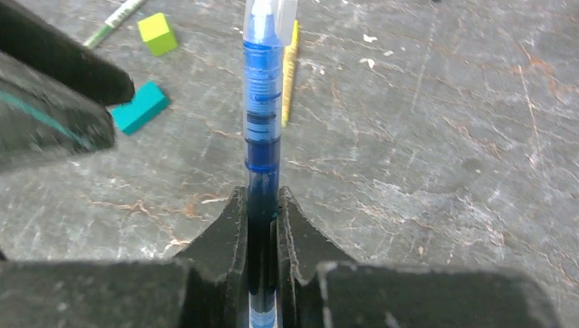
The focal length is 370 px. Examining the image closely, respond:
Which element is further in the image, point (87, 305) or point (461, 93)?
point (461, 93)

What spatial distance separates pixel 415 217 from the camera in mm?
279

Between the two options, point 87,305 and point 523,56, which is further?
point 523,56

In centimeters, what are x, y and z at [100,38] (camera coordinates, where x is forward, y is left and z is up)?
(36.4, 19.5, 12.9)

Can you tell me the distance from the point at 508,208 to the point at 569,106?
0.095 metres

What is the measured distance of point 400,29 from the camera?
0.327 m

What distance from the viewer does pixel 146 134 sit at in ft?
1.072

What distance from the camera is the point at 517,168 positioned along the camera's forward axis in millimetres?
281

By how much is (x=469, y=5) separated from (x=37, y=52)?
0.332 metres

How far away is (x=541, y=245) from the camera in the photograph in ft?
0.867

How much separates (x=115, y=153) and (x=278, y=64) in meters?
0.287

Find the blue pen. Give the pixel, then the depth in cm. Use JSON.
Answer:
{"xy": [262, 108], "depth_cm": 8.8}

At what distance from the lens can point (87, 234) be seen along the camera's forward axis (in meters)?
0.305

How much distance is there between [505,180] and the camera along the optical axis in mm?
280

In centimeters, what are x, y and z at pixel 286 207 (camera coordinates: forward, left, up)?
(11.5, 0.1, -1.3)

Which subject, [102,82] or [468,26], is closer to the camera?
[102,82]

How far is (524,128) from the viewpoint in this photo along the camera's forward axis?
0.289 meters

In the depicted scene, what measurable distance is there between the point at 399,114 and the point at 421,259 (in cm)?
11.3
